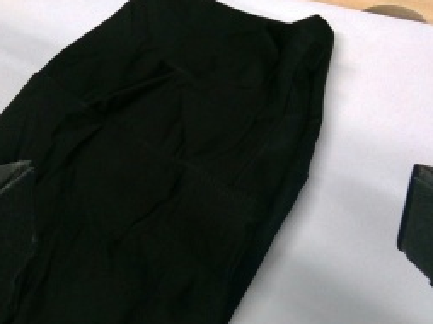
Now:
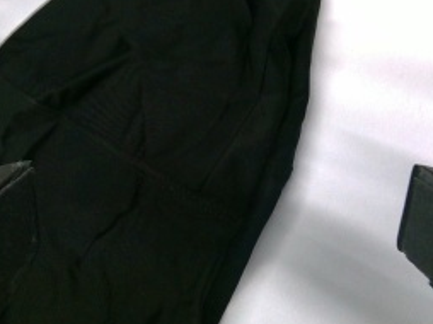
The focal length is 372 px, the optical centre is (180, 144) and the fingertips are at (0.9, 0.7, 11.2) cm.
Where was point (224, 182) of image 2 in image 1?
[252, 180]
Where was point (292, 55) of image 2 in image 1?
[310, 86]
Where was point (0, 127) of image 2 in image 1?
[52, 124]
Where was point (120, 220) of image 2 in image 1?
[158, 207]
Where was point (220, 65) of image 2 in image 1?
[249, 90]
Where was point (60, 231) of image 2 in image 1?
[102, 215]
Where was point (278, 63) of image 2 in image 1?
[300, 91]
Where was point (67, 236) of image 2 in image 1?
[108, 219]
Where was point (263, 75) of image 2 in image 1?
[287, 98]
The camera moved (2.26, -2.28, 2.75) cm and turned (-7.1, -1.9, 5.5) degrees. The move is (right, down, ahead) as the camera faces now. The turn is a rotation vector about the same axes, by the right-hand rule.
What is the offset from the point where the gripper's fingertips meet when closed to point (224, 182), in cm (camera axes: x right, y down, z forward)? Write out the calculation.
Match in image 1: (252, 180)
Lens distortion: small
Without the rotation = (252, 180) rotated by (7.1, 1.9, -5.5) degrees = (266, 126)
Parallax in y = 126 - 182 = -56 px
Pixels from centre = 126 - 144 = -18 px
Depth = (focal length × move down - pixels from centre × move ahead) / parallax = (372 × (-2.28) - (-18) × 2.75) / (-56) = (-848.16 - (-49.5)) / (-56) = -798.66 / (-56) = 14.3 cm
Right of the camera = (x - centre x) × depth / focal length = (224 - 180) × 14.3 / 372 = 1.7 cm
Down from the camera = (y - centre y) × depth / focal length = (182 - 144) × 14.3 / 372 = 1.5 cm
Offset = (right, down, depth) - fingertips = (1.7, 1.5, 14.3) - (0.9, 0.7, 11.2) = (0.8, 0.8, 3.1) cm
Would the fingertips close on that exact spot? no
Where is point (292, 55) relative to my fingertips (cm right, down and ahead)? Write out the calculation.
Match in image 1: (310, 86)
Lens distortion: small
Without the rotation = (310, 86) rotated by (7.1, 1.9, -5.5) degrees = (319, 23)
Parallax in y = 23 - 55 = -32 px
Pixels from centre = 23 - 144 = -121 px
Depth = (focal length × move down - pixels from centre × move ahead) / parallax = (372 × (-2.28) - (-121) × 2.75) / (-32) = (-848.16 - (-332.75)) / (-32) = -515.41 / (-32) = 16.1 cm
Right of the camera = (x - centre x) × depth / focal length = (292 - 180) × 16.1 / 372 = 4.8 cm
Down from the camera = (y - centre y) × depth / focal length = (55 - 144) × 16.1 / 372 = -3.9 cm
Offset = (right, down, depth) - fingertips = (4.8, -3.9, 16.1) - (0.9, 0.7, 11.2) = (3.9, -4.6, 4.9) cm
Would the fingertips close on that exact spot? no
